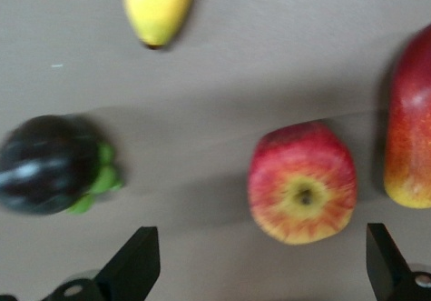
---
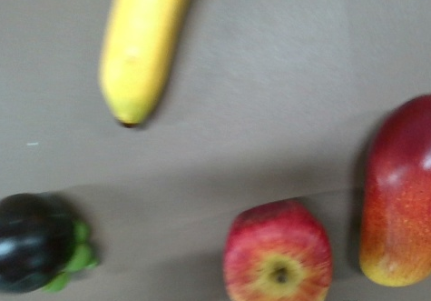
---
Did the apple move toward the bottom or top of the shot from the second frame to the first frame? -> top
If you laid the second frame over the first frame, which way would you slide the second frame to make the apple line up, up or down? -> up
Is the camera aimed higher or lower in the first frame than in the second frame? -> lower
